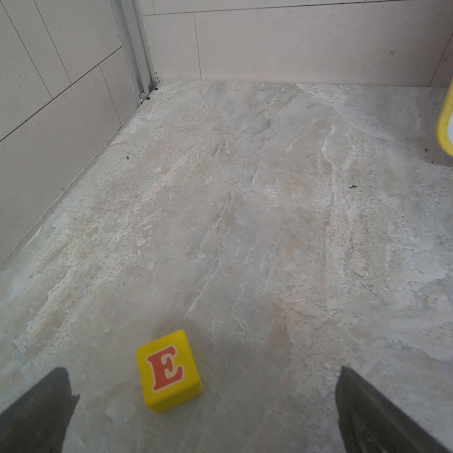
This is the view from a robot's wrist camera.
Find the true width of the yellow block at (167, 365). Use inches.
~1.1 in

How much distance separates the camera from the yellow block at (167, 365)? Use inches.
~5.7 in

